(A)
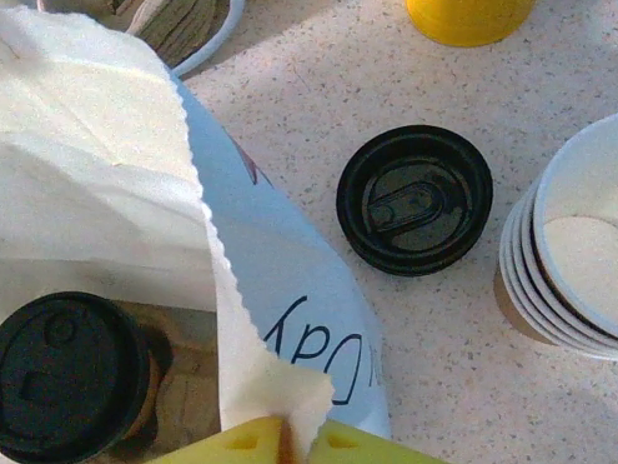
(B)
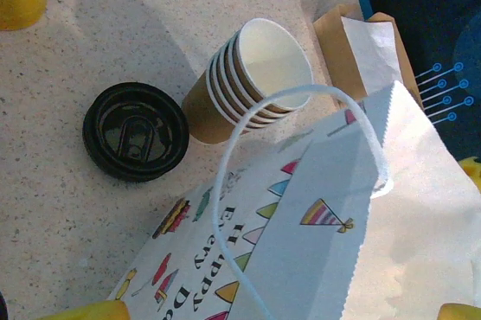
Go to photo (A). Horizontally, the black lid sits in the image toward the right.
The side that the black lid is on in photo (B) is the left.
